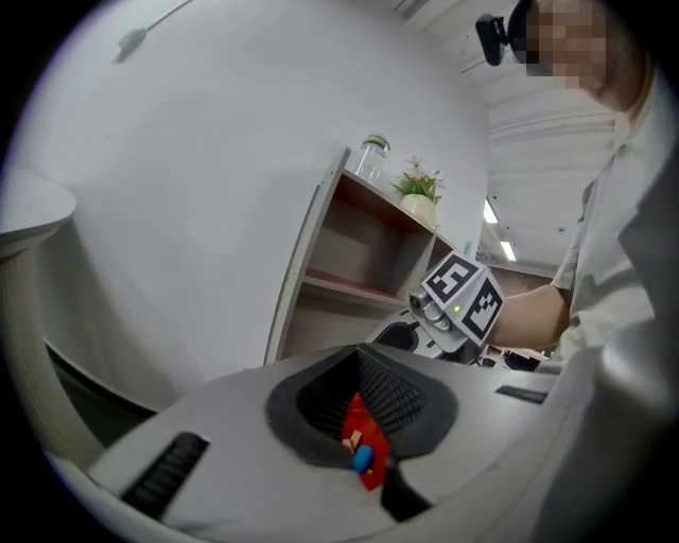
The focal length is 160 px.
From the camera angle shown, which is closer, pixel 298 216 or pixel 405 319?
pixel 405 319

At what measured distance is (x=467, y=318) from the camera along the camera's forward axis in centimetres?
12.5

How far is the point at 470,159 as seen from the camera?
0.66m

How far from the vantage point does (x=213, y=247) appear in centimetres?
30.4

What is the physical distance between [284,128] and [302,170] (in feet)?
0.41

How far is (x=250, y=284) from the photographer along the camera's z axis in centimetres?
35.5

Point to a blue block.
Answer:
[362, 458]

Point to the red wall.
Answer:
(372, 478)

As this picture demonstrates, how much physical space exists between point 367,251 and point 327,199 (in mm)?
233

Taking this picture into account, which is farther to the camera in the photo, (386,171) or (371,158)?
(386,171)

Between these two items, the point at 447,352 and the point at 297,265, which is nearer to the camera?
the point at 447,352

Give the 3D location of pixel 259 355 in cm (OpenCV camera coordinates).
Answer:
(-24.1, 24.6, 38.7)

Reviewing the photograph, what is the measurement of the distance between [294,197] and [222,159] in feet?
0.65

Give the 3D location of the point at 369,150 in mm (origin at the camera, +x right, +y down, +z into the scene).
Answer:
(61, -292, 337)

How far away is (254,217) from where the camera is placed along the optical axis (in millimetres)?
334

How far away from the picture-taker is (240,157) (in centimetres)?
28.9

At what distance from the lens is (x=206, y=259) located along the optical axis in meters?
0.30

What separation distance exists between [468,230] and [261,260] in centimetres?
94.2

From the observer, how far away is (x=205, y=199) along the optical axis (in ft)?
0.91
